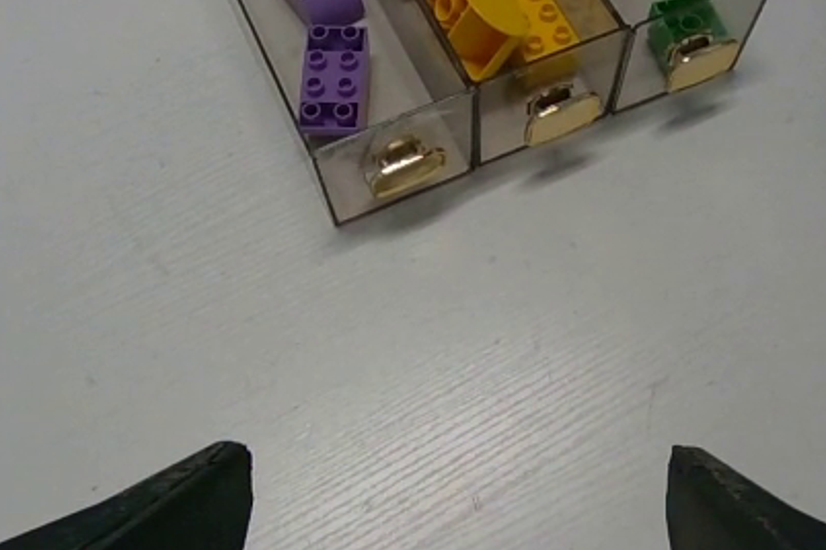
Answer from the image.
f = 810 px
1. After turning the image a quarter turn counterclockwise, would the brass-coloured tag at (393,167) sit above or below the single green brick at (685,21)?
below
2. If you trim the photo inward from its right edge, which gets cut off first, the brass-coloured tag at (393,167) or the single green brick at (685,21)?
the single green brick
